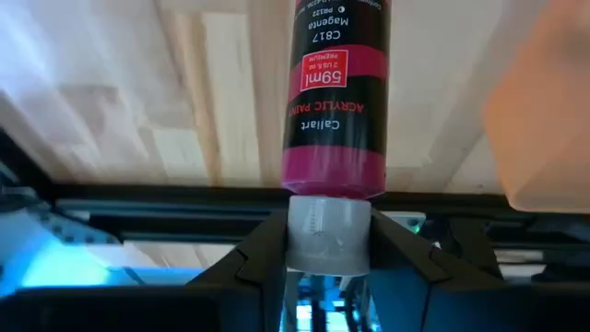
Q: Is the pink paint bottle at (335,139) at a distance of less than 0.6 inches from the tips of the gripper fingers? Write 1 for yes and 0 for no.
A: 0
